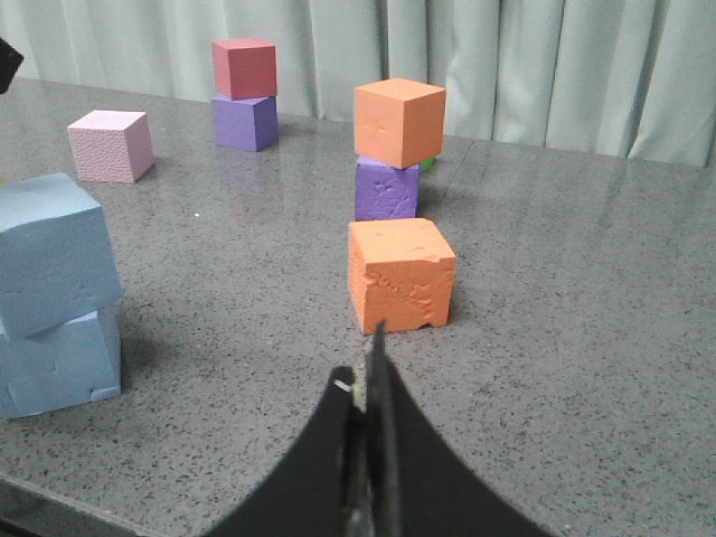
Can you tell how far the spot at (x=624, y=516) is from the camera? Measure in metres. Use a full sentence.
In camera coordinates, the spot at (x=624, y=516) has a depth of 0.272 metres.
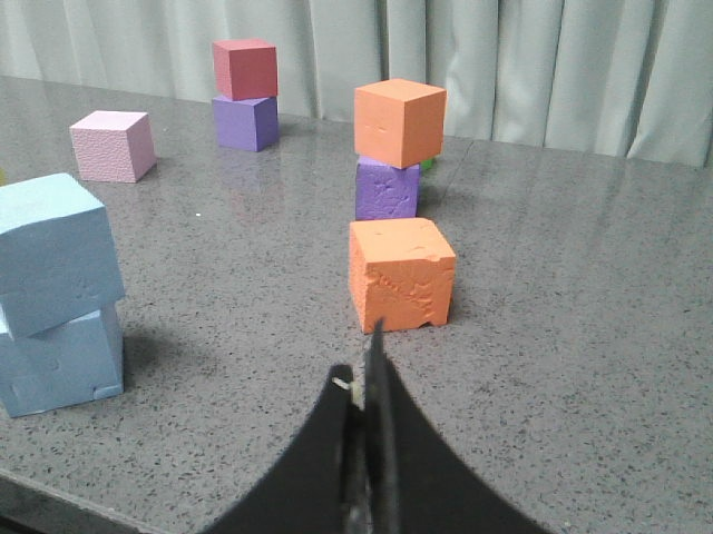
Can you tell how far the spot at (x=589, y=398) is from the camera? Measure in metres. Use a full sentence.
In camera coordinates, the spot at (x=589, y=398) has a depth of 0.340 metres.
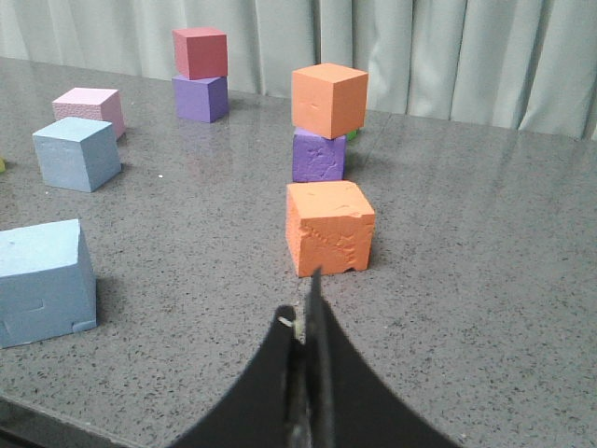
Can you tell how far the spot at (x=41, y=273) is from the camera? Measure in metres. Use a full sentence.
In camera coordinates, the spot at (x=41, y=273) has a depth of 0.300 metres.
